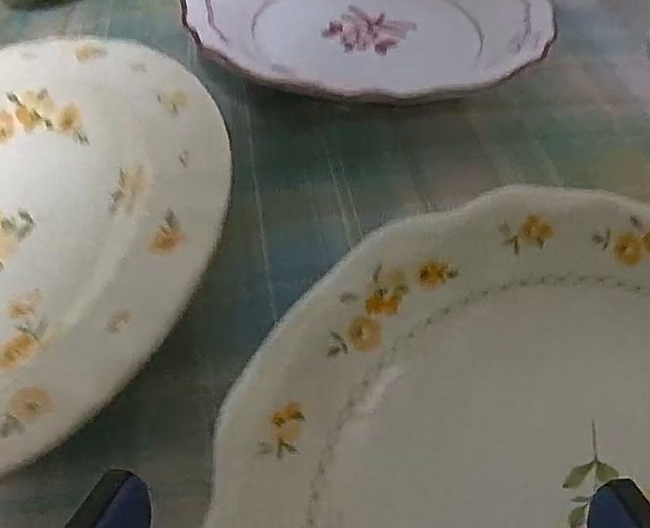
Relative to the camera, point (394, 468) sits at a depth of 0.153 metres.
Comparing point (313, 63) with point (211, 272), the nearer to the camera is point (211, 272).
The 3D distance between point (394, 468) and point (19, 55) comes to 0.238 metres.
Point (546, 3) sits 0.263 metres from the camera.
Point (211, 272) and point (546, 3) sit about 0.207 metres from each other.
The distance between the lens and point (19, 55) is 0.240 metres.
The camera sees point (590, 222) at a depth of 0.179 metres.
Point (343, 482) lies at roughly 0.148 metres from the camera.
